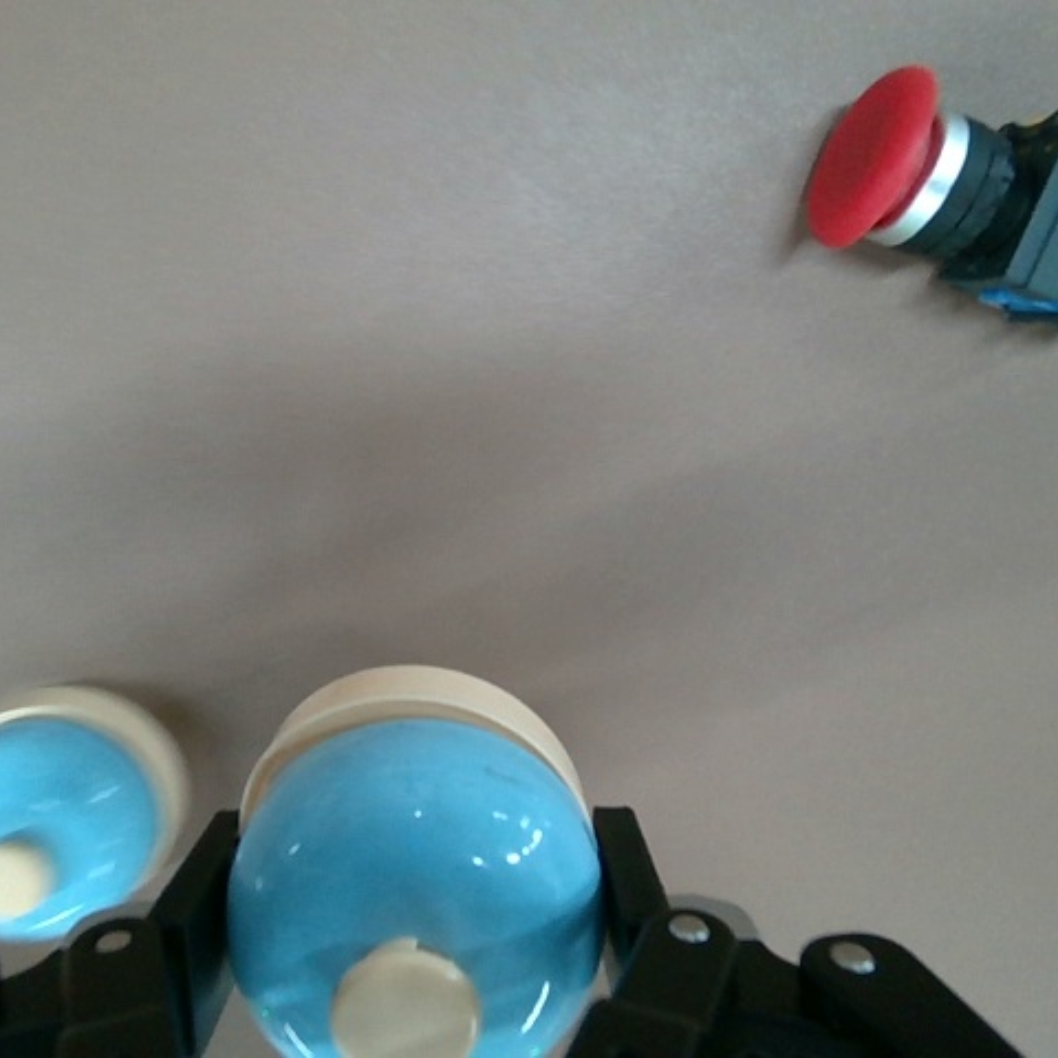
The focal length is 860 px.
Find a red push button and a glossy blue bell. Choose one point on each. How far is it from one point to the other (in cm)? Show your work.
Red push button: pixel (979, 177), depth ~ 17.2 cm
Glossy blue bell: pixel (411, 871), depth ~ 11.3 cm
Gap across the image ~ 16.2 cm
Depth gap = 17.2 - 11.3 = 5.9 cm
Total distance = sqrt(gap across the image**2 + depth gap**2) = sqrt(16.2**2 + 5.9**2) = 17.2 cm
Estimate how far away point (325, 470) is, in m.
0.218
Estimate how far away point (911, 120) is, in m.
0.167
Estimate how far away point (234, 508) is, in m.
0.220
